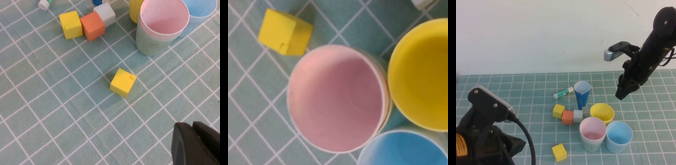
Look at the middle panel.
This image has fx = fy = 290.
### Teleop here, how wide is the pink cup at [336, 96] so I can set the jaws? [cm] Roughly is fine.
roughly 8 centimeters

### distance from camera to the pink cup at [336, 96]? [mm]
It's 272 millimeters away.

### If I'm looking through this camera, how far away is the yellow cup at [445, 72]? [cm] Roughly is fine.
Depth: 28 centimeters.

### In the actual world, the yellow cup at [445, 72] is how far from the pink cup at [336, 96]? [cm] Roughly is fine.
About 11 centimeters apart.

